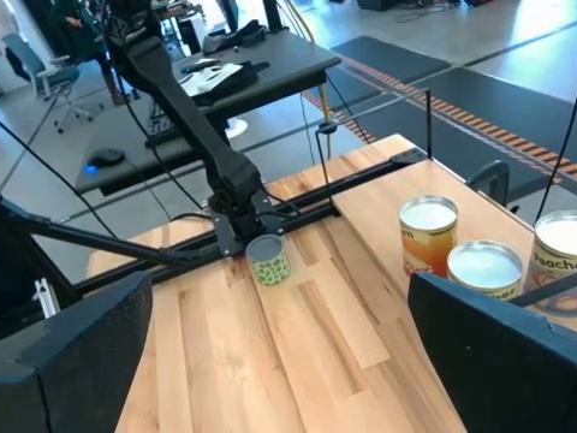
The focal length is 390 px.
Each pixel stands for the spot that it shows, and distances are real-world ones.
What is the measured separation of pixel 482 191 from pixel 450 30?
3627 millimetres

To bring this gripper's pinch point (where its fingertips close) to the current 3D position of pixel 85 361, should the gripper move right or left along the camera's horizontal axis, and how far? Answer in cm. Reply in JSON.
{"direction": "left", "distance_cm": 3.6}

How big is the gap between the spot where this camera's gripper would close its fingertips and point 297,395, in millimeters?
443

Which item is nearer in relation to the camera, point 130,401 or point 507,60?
point 130,401

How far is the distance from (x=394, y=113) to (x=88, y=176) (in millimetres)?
2240

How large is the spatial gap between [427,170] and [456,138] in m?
1.811

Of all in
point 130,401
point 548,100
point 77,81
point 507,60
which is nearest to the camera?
point 130,401

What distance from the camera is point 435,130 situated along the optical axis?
8.125 ft

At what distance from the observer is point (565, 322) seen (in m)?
0.459

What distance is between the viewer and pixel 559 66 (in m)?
2.718

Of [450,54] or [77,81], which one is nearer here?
[450,54]

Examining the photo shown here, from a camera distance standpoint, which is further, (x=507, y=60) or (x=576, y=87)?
(x=507, y=60)

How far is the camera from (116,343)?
7.9 cm

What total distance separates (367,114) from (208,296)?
7.979 ft

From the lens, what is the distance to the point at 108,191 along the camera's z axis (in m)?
0.985

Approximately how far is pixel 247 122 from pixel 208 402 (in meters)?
2.863

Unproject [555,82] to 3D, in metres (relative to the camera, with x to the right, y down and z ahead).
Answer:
(1.643, -0.829, 2.583)

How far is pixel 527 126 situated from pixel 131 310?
2.635 m

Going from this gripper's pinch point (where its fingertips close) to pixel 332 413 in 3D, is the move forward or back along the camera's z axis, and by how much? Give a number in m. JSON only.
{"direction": "forward", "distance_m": 0.365}

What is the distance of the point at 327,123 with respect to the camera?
53.08 inches

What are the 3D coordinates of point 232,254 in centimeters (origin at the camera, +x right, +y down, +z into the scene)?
(-10.5, 7.0, 71.5)

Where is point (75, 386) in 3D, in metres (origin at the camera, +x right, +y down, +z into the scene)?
(-0.037, 0.030, 0.064)

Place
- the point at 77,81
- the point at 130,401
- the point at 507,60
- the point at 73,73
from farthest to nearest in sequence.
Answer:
the point at 77,81
the point at 73,73
the point at 507,60
the point at 130,401

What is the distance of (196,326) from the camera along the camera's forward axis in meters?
0.619

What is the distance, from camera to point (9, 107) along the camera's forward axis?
4585 millimetres

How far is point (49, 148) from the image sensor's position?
354.0cm

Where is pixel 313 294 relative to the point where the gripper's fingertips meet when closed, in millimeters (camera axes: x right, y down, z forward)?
(38, 103, 513)
